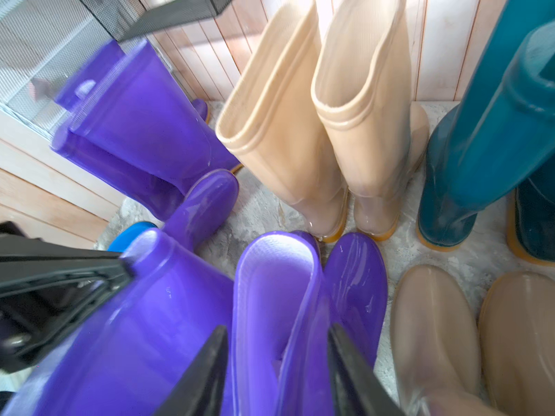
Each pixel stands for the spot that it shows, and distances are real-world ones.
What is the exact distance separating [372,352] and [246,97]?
298 mm

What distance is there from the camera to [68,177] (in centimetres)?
61.6

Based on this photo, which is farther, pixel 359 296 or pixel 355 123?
pixel 359 296

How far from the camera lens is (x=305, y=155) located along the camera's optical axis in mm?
231

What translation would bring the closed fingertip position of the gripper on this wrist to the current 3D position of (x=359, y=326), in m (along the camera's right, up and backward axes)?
(0.095, -0.082, -0.180)

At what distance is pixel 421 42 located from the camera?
39.9 centimetres

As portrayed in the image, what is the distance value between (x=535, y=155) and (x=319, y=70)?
0.145 meters

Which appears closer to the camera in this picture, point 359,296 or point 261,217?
point 359,296

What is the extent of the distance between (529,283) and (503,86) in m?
0.225

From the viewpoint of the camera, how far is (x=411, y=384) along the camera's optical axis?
222 mm

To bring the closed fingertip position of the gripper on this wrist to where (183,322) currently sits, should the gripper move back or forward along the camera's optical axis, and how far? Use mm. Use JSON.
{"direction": "forward", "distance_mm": 75}

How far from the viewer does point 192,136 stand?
1.458 ft

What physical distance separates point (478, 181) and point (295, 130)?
151 millimetres

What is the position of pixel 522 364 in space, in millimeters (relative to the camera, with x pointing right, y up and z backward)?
(221, -131, -209)

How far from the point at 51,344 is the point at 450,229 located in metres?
0.360

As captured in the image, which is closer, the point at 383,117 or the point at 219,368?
the point at 219,368

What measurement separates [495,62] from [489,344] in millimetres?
252

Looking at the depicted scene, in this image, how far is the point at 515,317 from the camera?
23.3 cm

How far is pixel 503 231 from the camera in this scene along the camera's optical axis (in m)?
0.302

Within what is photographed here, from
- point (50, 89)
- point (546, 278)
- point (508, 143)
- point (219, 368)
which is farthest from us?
point (50, 89)

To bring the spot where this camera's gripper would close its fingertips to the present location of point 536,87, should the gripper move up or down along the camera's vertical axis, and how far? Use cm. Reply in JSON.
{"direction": "up", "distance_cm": 10.4}

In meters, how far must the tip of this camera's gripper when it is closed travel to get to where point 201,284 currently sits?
0.101

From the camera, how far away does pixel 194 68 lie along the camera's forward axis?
70.7 centimetres

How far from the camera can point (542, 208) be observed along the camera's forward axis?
242 mm

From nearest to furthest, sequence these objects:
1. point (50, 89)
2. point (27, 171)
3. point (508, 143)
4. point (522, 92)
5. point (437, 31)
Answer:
point (522, 92)
point (508, 143)
point (437, 31)
point (50, 89)
point (27, 171)

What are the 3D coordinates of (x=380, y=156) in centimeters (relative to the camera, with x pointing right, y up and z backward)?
(8.6, 4.0, -19.4)

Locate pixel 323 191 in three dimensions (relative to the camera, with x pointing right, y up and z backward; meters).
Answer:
(0.054, 0.019, -0.278)
